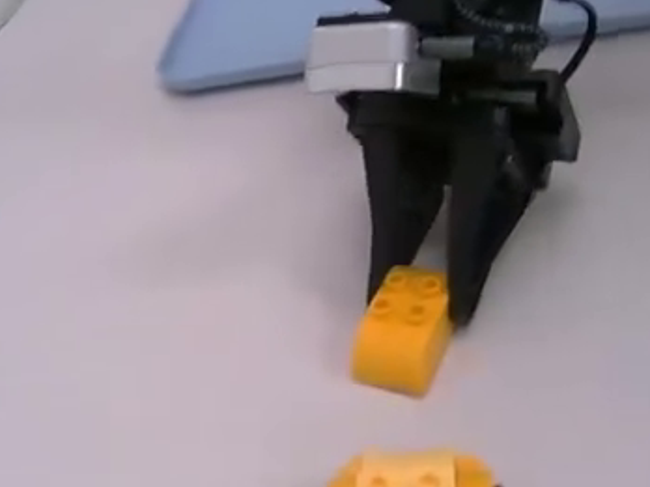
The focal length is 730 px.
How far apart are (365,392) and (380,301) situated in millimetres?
39

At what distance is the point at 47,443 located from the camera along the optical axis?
1.036 ft

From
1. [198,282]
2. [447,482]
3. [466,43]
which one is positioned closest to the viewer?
[447,482]

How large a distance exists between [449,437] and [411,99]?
0.455 ft

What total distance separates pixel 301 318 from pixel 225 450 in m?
0.074

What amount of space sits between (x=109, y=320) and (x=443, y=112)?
0.194m

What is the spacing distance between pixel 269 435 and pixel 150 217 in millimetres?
178

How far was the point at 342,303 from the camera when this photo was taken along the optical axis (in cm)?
34.2

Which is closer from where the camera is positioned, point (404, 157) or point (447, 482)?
point (447, 482)

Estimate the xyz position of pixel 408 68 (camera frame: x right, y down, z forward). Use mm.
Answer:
(28, -60, 251)

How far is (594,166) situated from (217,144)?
0.229 meters

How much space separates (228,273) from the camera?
0.375m

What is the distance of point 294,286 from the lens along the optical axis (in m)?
0.358

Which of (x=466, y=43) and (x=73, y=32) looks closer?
(x=466, y=43)

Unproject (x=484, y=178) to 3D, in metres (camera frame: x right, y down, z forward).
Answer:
(0.064, -0.026, 0.292)

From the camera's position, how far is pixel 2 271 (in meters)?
0.417

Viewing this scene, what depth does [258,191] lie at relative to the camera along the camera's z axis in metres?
0.423

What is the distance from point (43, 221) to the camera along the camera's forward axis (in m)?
0.446

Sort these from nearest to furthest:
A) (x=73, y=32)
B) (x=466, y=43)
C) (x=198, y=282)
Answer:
(x=466, y=43) < (x=198, y=282) < (x=73, y=32)

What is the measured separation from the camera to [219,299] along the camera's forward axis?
362mm

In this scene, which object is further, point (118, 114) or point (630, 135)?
point (118, 114)

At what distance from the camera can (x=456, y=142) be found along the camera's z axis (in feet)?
0.989

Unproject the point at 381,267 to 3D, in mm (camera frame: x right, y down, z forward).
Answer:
(25, 11, 317)
